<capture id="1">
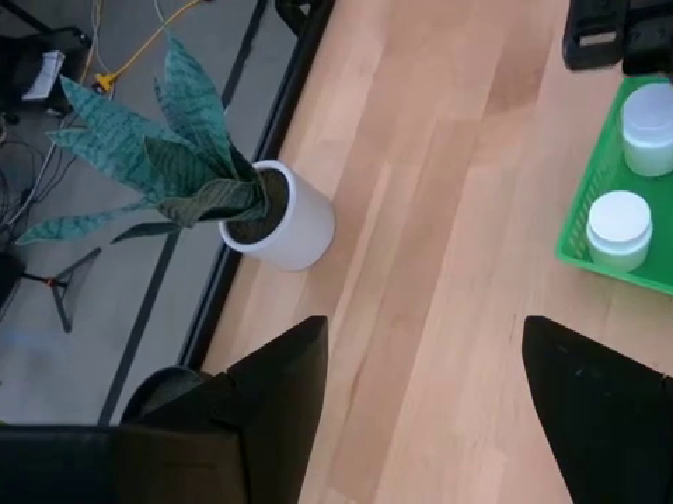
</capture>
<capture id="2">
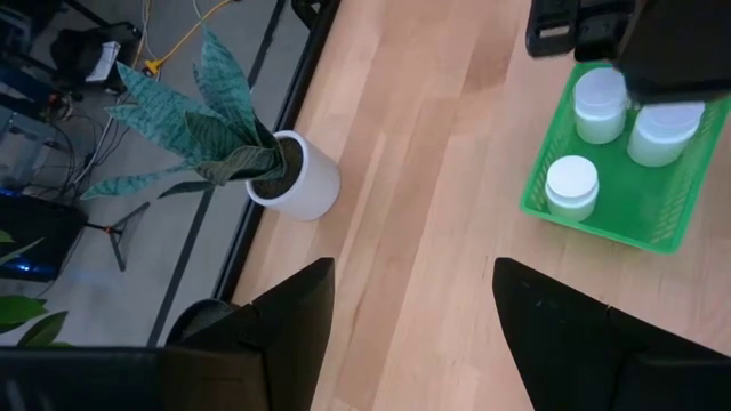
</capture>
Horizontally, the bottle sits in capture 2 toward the right.
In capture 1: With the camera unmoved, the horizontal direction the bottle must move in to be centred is left.
